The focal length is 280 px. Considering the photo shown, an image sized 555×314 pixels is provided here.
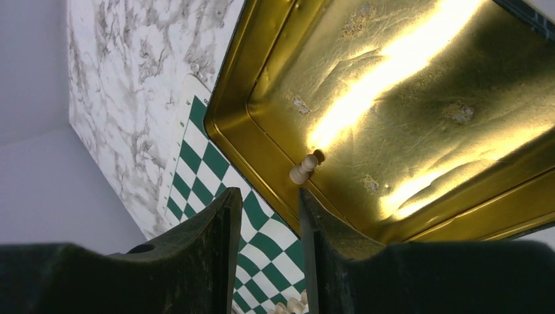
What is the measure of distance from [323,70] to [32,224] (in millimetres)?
723

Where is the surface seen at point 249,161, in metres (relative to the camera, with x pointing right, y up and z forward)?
(-0.023, -0.003, 0.224)

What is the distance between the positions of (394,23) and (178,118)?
0.263 m

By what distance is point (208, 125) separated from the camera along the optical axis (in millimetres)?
222

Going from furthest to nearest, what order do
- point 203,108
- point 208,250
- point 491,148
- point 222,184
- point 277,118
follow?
point 222,184 → point 203,108 → point 277,118 → point 491,148 → point 208,250

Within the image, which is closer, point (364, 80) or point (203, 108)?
point (364, 80)

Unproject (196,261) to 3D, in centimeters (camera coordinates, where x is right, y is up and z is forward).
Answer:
(-2.0, -2.5, 6.9)

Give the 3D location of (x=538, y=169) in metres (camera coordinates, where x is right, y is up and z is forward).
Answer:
(0.130, -0.006, 0.140)

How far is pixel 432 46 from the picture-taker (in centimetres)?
14.8

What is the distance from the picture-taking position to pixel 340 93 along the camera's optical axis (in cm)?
19.3

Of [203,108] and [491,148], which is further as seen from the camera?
[203,108]

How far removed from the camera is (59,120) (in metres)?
0.668

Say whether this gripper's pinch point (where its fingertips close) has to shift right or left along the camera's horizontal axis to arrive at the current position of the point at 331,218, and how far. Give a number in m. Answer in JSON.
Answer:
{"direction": "right", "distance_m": 0.024}

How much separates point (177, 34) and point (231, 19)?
8.1 centimetres

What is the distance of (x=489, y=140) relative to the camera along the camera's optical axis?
5.88 inches

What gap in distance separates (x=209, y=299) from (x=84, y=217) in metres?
0.732

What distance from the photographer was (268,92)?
0.758 feet

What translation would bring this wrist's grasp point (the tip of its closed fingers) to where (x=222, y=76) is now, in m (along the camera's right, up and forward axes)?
(-0.032, 0.073, 0.039)

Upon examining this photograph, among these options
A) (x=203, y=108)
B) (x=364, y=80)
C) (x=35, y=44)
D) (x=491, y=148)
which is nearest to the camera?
(x=491, y=148)

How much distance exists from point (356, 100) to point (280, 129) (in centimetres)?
7.3

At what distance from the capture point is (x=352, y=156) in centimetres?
20.7

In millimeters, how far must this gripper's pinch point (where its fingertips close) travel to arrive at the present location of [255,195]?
157

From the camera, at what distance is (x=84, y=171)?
69.5 centimetres

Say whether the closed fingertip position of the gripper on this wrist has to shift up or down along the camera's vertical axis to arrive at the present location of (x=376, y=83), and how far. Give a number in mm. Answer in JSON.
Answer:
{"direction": "up", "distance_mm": 65}

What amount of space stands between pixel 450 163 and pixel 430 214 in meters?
0.041

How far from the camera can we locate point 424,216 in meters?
0.191

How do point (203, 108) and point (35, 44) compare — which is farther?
point (35, 44)
